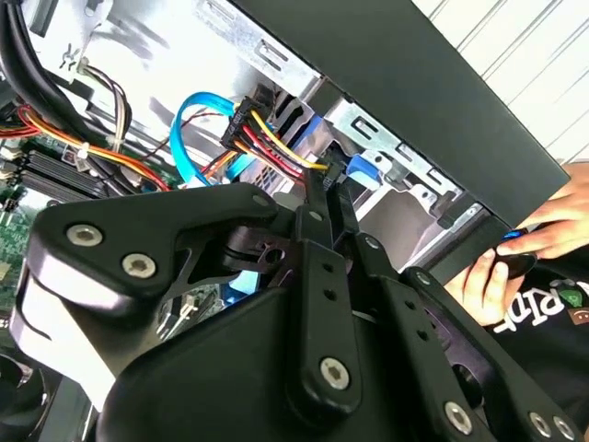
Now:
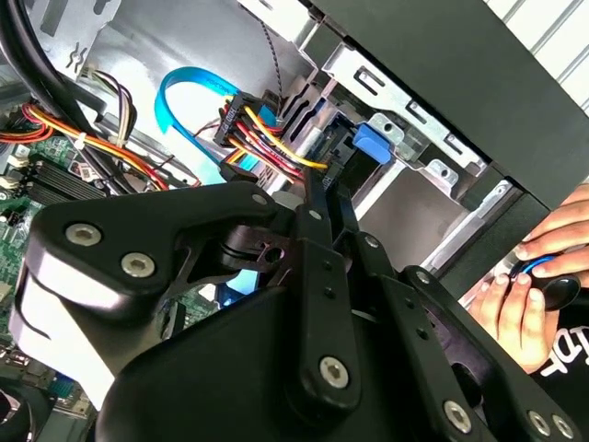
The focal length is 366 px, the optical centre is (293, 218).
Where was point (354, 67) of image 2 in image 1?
[352, 117]
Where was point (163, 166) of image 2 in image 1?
[156, 152]
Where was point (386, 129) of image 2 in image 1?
[377, 160]
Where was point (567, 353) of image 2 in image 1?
[518, 314]
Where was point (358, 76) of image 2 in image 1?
[355, 124]
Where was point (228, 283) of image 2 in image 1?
[229, 283]
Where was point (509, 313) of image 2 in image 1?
[474, 281]
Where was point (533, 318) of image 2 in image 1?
[495, 287]
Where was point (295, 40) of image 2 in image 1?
[300, 95]
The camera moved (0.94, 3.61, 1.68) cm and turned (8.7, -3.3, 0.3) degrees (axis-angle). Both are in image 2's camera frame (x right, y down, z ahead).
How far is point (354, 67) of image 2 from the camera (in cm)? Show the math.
In image 1: (352, 117)
Lens distortion: small
With the camera's turn undone = (352, 117) rotated by (-8.7, 3.3, -0.3) degrees = (371, 174)
Parallax in y = 174 - 67 = 107 px
Pixels from centre = 174 - 218 = -44 px
Depth = (focal length × move down - pixels from centre × move ahead) / parallax = (366 × 3.61 - (-44) × 1.68) / 107 = (1321.26 - (-73.92)) / 107 = 1395.18 / 107 = 13.0 cm
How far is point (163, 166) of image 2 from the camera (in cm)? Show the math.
In image 1: (156, 152)
Lens distortion: small
With the camera's turn undone = (156, 152) rotated by (-8.7, 3.3, -0.3) degrees = (181, 210)
Parallax in y = 210 - 166 = 44 px
Pixels from centre = 210 - 218 = -8 px
Depth = (focal length × move down - pixels from centre × move ahead) / parallax = (366 × 3.61 - (-8) × 1.68) / 44 = (1321.26 - (-13.44)) / 44 = 1334.7 / 44 = 30.3 cm
